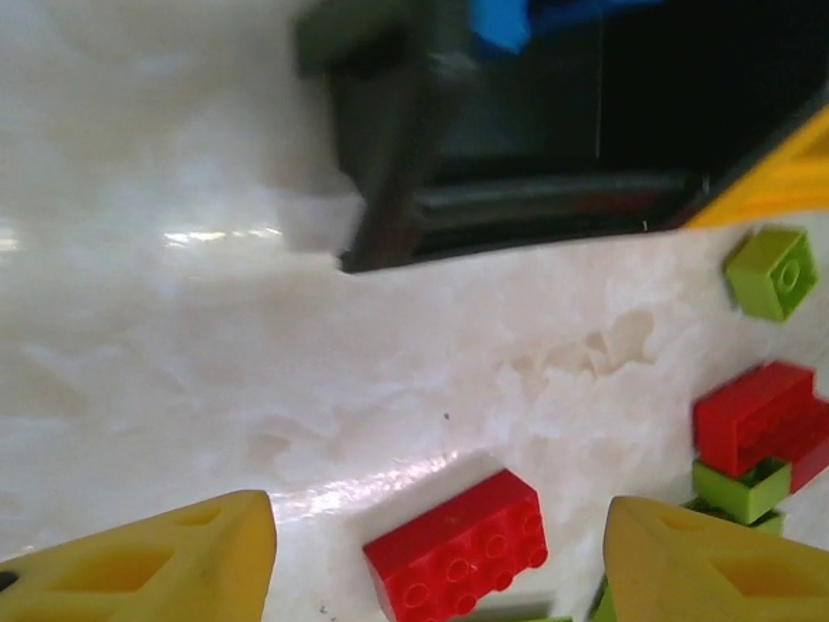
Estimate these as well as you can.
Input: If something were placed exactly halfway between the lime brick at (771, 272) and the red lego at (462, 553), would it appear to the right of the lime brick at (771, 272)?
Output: no
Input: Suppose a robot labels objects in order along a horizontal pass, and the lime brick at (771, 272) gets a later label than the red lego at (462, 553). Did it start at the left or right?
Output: left
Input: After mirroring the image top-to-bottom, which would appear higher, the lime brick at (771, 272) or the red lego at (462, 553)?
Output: the red lego
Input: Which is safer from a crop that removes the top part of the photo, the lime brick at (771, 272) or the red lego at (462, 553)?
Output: the red lego
